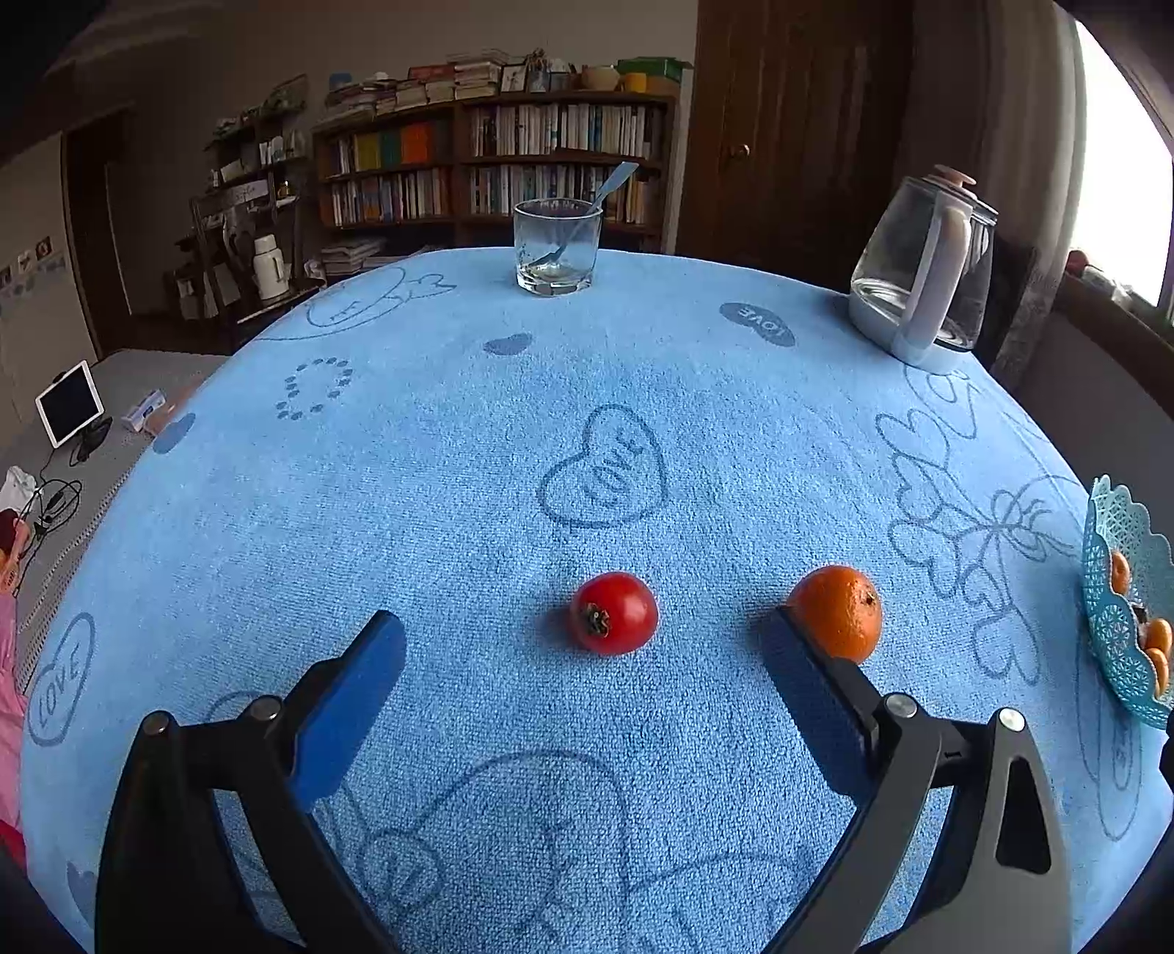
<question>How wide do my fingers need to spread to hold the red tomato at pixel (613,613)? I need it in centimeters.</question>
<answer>2.9 centimeters</answer>
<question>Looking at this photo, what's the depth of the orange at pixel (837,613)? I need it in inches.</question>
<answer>5.1 inches</answer>
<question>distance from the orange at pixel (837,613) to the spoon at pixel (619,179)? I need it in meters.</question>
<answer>0.315 meters</answer>
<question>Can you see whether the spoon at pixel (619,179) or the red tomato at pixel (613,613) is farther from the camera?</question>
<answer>The spoon</answer>
